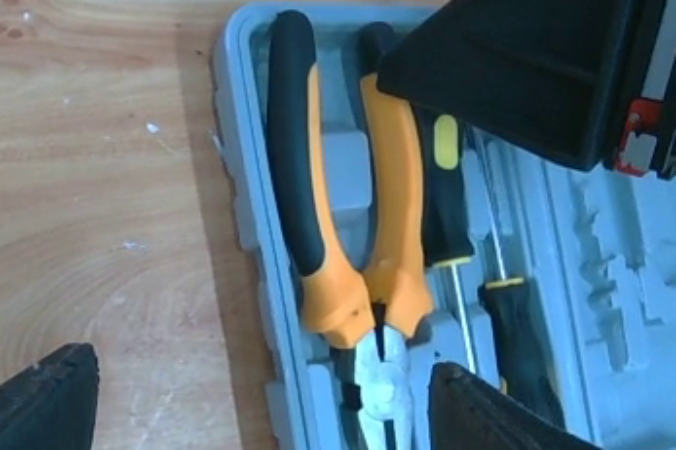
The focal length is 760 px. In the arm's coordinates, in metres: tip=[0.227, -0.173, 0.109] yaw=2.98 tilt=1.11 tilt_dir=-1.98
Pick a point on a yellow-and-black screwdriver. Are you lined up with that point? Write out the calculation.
Yellow-and-black screwdriver: pixel (447, 191)
Going straight down, the gripper lands at: (122, 383)
Offset right in the image: about 0.107 m
Offset up in the image: about 0.070 m
Image right, in the arm's axes = (cos(yaw), sin(yaw)) = (cos(2.98), sin(2.98)) = (-0.987, 0.161)
Image up, in the arm's axes = (-sin(yaw), cos(yaw)) = (-0.161, -0.987)
Move = offset right * image right + offset up * image up = 0.107 * (-0.987, 0.161) + 0.070 * (-0.161, -0.987) = (-0.117, -0.052) m
Target = tip + move = (0.227, -0.173) + (-0.117, -0.052) = (0.110, -0.225) m
Distance to move = sqrt((-0.117)^2 + (-0.052)^2) = 0.128 m
Lined up (within 0.02 m)? 0.128 >= 0.02, so no
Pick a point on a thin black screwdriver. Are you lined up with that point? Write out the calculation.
Thin black screwdriver: pixel (517, 347)
Going straight down, the gripper lands at: (122, 383)
Offset right in the image: about 0.142 m
Offset up in the image: about 0.017 m
Image right, in the arm's axes = (cos(yaw), sin(yaw)) = (cos(2.98), sin(2.98)) = (-0.987, 0.161)
Image up, in the arm's axes = (-sin(yaw), cos(yaw)) = (-0.161, -0.987)
Move = offset right * image right + offset up * image up = 0.142 * (-0.987, 0.161) + 0.017 * (-0.161, -0.987) = (-0.143, 0.006) m
Target = tip + move = (0.227, -0.173) + (-0.143, 0.006) = (0.084, -0.167) m
Distance to move = sqrt((-0.143)^2 + 0.006^2) = 0.143 m
Lined up (within 0.02 m)? 0.143 >= 0.02, so no
